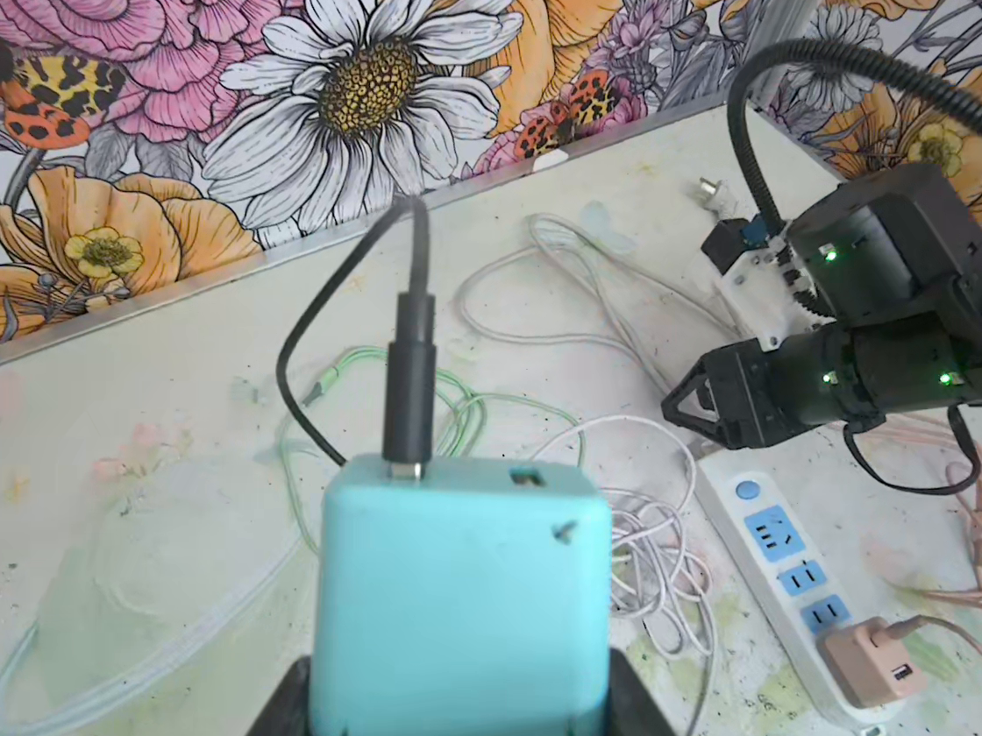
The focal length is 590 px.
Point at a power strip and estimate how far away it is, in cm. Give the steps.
Position in the image: (797, 587)
Opposite edges: (765, 613), (837, 572)
Apparent span = √((837 - 765)² + (613 - 572)²) = 83 px
Physical span ≈ 6.1 cm
Distance = focal length × physical span / apparent span = 590 × 6.1 / 83 = 43.4 cm
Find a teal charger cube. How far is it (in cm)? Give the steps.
Position in the image: (458, 668)
Opposite edges: (315, 641), (607, 653)
Apparent span = √((607 - 315)² + (653 - 641)²) = 292 px
Physical span ≈ 4.0 cm
Distance = focal length × physical span / apparent span = 590 × 4.0 / 292 = 8.1 cm
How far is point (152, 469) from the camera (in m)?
0.487
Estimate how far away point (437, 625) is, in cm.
7.9
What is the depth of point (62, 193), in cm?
50.3
